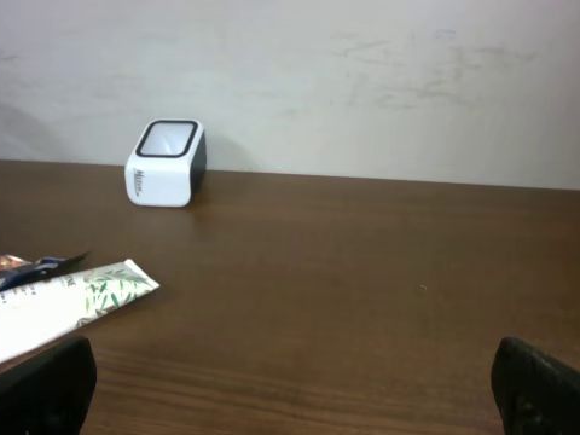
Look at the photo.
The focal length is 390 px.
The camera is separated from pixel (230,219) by 50.3 centimetres.
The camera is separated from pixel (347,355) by 31.2 centimetres.
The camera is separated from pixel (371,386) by 28.7 centimetres.
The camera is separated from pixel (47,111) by 64.1 centimetres.
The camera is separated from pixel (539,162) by 57.4 centimetres.
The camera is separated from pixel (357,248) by 44.8 centimetres.
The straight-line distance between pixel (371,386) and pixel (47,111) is 65.3 centimetres.
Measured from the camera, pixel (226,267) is 41.4 centimetres away.
